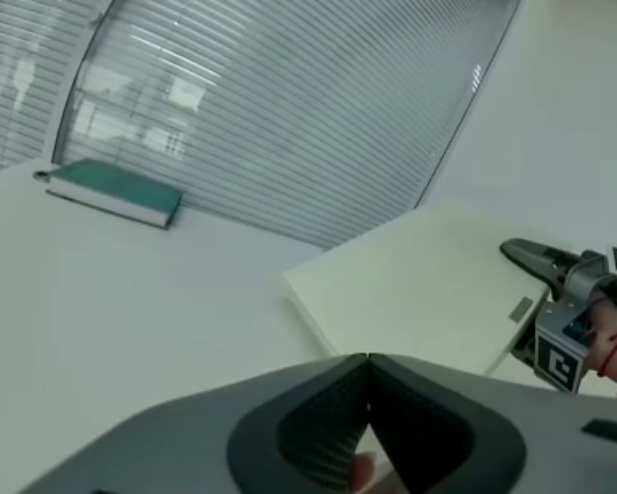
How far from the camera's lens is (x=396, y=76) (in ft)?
2.005

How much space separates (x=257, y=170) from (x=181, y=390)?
1.776 ft

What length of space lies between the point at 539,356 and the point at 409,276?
159 millimetres

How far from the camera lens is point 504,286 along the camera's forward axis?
0.199 metres

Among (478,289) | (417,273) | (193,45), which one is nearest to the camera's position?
(478,289)

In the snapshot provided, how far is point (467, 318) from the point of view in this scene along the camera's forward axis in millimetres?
197

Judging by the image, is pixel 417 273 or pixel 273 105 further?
pixel 273 105

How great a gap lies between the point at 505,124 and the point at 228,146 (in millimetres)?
955

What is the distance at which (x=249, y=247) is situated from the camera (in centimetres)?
56.8

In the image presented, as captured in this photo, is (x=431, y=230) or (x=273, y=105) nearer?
(x=431, y=230)

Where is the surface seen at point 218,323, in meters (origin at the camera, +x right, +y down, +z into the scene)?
(-0.121, 0.100, 0.321)

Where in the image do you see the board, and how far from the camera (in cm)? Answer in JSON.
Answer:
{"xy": [409, 292], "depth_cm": 24.4}

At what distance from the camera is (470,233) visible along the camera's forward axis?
10.78 inches

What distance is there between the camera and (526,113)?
0.590 metres

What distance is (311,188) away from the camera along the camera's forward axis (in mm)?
705

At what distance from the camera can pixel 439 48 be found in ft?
1.943

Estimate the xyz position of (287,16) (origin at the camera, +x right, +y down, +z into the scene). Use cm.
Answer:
(-8.5, -56.4, 47.2)

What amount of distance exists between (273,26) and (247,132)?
27.3cm
